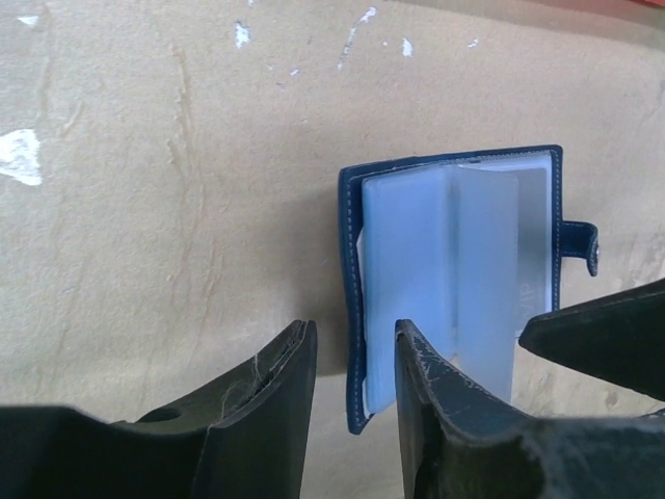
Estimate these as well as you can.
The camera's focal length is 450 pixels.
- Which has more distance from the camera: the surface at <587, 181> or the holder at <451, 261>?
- the surface at <587, 181>
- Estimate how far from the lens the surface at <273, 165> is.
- about 18.1 centimetres
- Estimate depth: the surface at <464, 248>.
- about 18.1 centimetres
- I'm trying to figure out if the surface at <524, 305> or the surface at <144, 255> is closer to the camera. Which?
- the surface at <144, 255>
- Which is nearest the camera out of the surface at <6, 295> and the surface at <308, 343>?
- the surface at <308, 343>
